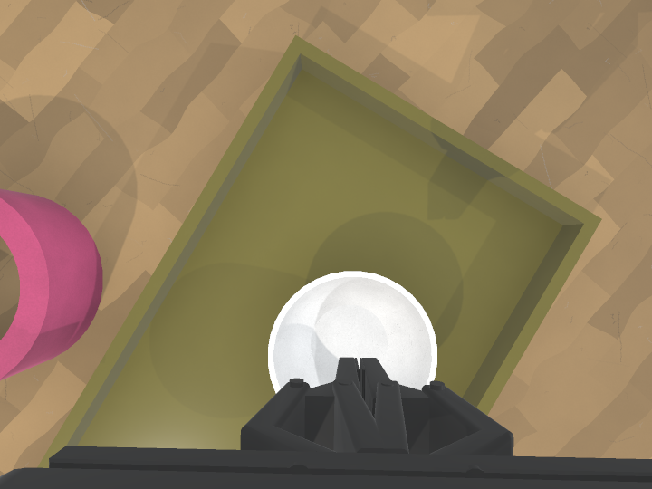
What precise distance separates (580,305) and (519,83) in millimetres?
140

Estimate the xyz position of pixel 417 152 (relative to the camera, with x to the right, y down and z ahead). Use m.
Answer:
(0.054, -0.055, 0.240)

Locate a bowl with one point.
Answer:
(352, 330)

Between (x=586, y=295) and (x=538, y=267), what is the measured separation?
0.04m

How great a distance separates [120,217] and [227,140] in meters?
0.08

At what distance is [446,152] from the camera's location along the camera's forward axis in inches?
9.28

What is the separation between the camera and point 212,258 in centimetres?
23.8

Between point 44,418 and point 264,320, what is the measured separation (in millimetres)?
143

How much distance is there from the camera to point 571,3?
0.24m

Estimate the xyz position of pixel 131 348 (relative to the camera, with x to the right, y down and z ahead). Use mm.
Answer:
(-111, 59, 230)

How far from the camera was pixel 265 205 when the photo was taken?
0.782 feet

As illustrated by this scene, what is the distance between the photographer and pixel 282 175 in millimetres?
238

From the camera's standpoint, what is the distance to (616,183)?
0.24 m

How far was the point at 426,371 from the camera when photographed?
21.2cm

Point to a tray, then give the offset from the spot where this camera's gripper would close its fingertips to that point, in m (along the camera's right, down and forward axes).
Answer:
(313,217), offset (-0.020, -0.071, 0.075)

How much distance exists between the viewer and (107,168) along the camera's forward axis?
240mm
